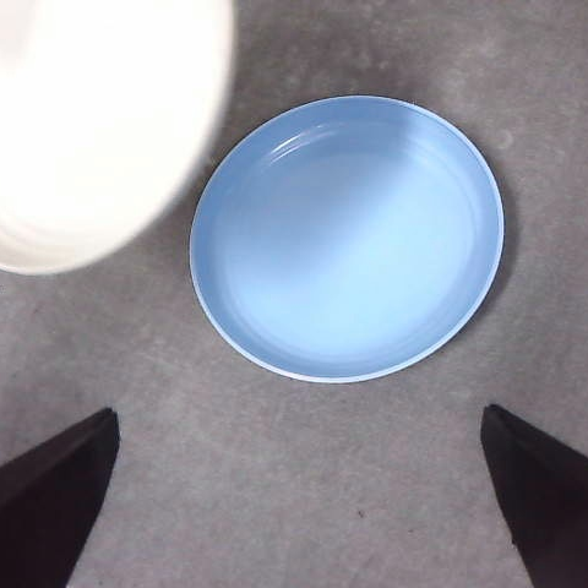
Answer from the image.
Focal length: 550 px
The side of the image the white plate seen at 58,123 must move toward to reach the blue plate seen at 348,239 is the right.
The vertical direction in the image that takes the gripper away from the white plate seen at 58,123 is down.
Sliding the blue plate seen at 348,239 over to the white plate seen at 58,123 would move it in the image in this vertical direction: up.
